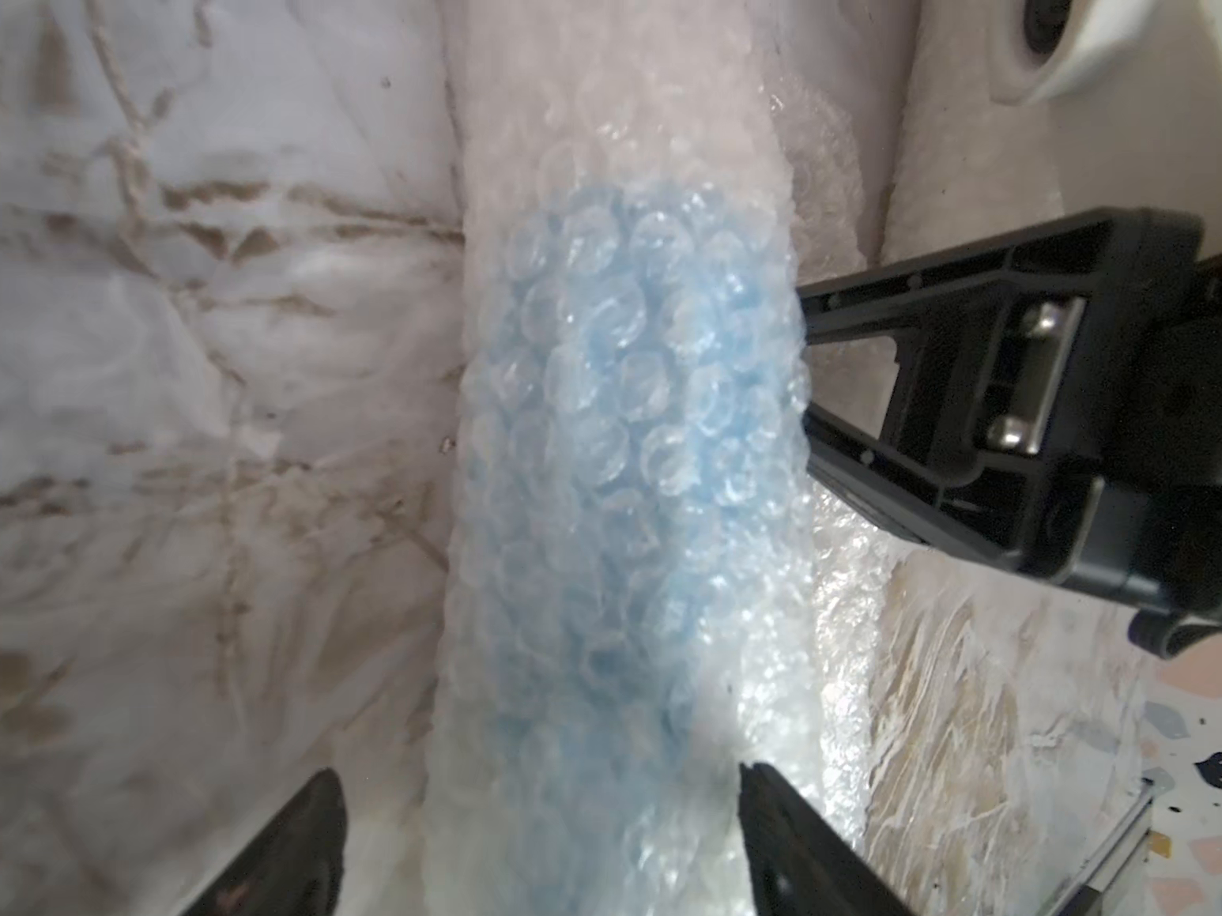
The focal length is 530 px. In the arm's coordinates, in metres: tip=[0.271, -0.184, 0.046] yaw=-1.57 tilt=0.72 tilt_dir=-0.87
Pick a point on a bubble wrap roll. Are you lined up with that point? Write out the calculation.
Bubble wrap roll: at (630, 669)
Where the gripper would land if lowered straight down: (553, 780)
Gap right in the image ≈ 0.006 m
Gap up in the image ≈ 0.021 m
Image right, in the arm's axes = (cos(yaw), sin(yaw)) = (cos(-1.57), sin(-1.57)) = (0.001, -1.000)
Image up, in the arm's axes = (-sin(yaw), cos(yaw)) = (1.000, 0.001)
Move = gap right * image right + gap up * image up = 0.006 * (0.001, -1.000) + 0.021 * (1.000, 0.001) = (0.021, -0.006) m
Goal = tip + move = (0.271, -0.184) + (0.021, -0.006) = (0.292, -0.190) m
Distance to move = sqrt(0.021^2 + (-0.006)^2) = 0.022 m
Lined up (within 0.02 m)? 0.022 >= 0.02, so no
